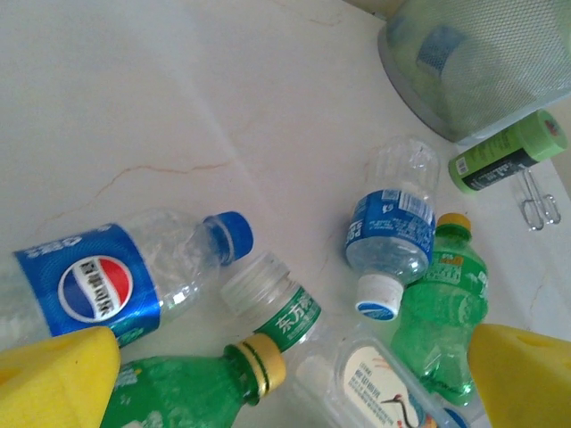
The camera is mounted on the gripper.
In this shot, the vertical image direction of the Pepsi-labelled bottle seen at (x=128, y=275) with respect to the green bottle seen at (x=161, y=391) is up.
With the yellow cap seen at (x=259, y=348) as the reference, the green bottle seen at (x=161, y=391) lies to the left in the picture.
From the camera's view, relative to the Pepsi-labelled bottle seen at (x=128, y=275), the yellow cap seen at (x=259, y=348) is on the right.
To sit at the horizontal centre of the frame, the blue label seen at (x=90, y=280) should move right.
Vertical direction in the photo, the yellow cap seen at (x=259, y=348) to the blue label: up.
